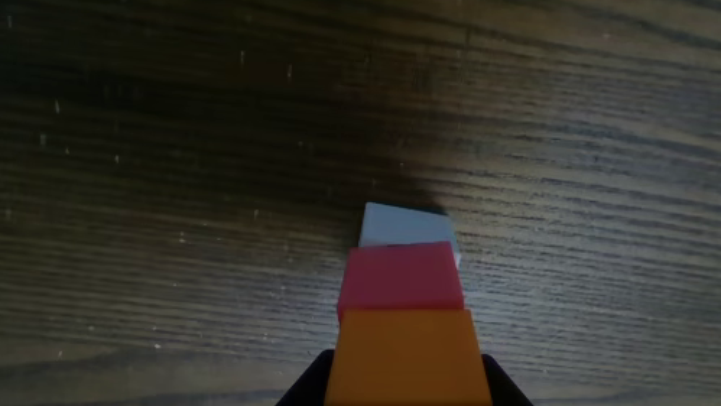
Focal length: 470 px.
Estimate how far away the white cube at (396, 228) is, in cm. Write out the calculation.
Real size: about 2.7 cm
Edge pixels: (363, 222), (455, 241)
Size in the image = sqrt((455 - 363)^2 + (241 - 222)^2) = 94 px
Depth = focal length * real size / size in the image = 470 * 2.7 / 94 = 13.5 cm
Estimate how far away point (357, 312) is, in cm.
9.1
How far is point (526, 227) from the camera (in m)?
0.146
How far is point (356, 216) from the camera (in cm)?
14.3
